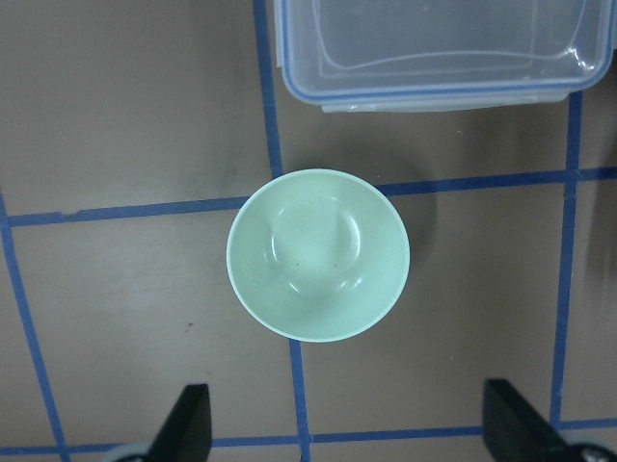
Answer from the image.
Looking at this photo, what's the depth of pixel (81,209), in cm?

38.4 centimetres

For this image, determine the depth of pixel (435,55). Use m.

0.294 metres

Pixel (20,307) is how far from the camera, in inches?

16.1 inches

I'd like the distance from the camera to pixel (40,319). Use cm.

41.2 centimetres

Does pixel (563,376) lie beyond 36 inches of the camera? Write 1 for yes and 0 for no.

0

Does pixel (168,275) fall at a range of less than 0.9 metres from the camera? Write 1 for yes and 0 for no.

1

